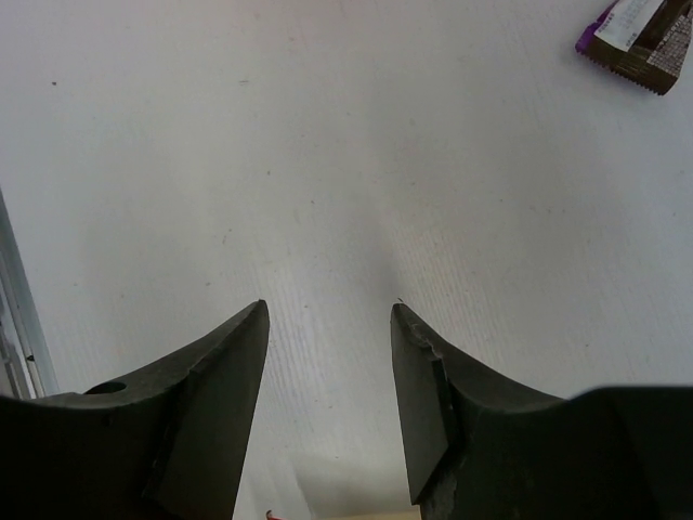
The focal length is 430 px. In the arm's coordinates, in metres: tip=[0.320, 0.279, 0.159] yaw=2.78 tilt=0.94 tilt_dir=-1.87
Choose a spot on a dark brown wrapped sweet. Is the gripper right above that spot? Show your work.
Dark brown wrapped sweet: pixel (639, 30)
Going straight down, the gripper lands at: (354, 301)
Gap right in the image: about 0.166 m
Gap up in the image: about 0.159 m
Image right, in the arm's axes = (cos(yaw), sin(yaw)) = (cos(2.78), sin(2.78)) = (-0.935, 0.354)
Image up, in the arm's axes = (-sin(yaw), cos(yaw)) = (-0.354, -0.935)
Move = gap right * image right + gap up * image up = 0.166 * (-0.935, 0.354) + 0.159 * (-0.354, -0.935) = (-0.211, -0.090) m
Target = tip + move = (0.320, 0.279) + (-0.211, -0.090) = (0.109, 0.189) m
Distance to move = sqrt((-0.211)^2 + (-0.090)^2) = 0.229 m
Lined up (within 0.02 m)? 0.229 >= 0.02, so no
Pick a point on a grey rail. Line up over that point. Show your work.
Grey rail: pixel (15, 325)
Going straight down, the gripper lands at: (354, 301)
Gap right in the image: about -0.258 m
Gap up in the image: about -0.023 m
Image right, in the arm's axes = (cos(yaw), sin(yaw)) = (cos(2.78), sin(2.78)) = (-0.935, 0.354)
Image up, in the arm's axes = (-sin(yaw), cos(yaw)) = (-0.354, -0.935)
Move = gap right * image right + gap up * image up = -0.258 * (-0.935, 0.354) + (-0.023) * (-0.354, -0.935) = (0.249, -0.070) m
Target = tip + move = (0.320, 0.279) + (0.249, -0.070) = (0.569, 0.209) m
Distance to move = sqrt(0.249^2 + (-0.070)^2) = 0.259 m
Lined up before the move (within 0.02 m)? 0.259 >= 0.02, so no
